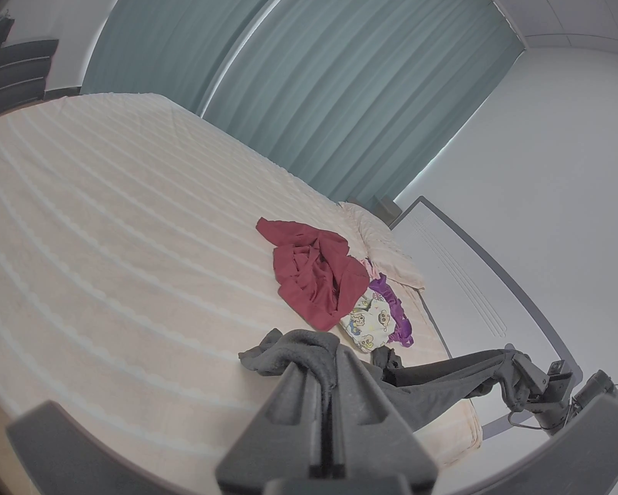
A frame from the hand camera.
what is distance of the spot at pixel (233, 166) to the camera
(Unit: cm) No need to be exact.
84
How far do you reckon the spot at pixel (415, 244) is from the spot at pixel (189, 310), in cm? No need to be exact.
131
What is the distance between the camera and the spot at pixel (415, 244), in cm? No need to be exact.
123
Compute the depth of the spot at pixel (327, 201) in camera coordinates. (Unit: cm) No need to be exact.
131
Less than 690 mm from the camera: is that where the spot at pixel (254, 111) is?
Nope.
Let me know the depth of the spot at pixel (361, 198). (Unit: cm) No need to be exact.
176
